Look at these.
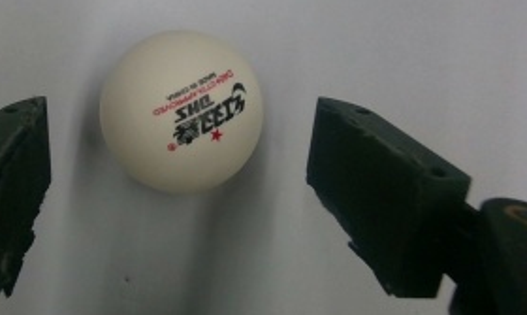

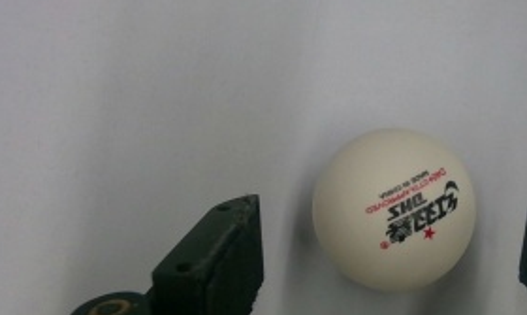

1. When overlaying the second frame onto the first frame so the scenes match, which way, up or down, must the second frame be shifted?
up
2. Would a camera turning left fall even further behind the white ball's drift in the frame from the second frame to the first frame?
no
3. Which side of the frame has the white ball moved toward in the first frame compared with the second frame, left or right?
left
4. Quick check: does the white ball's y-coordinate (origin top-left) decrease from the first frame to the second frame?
no
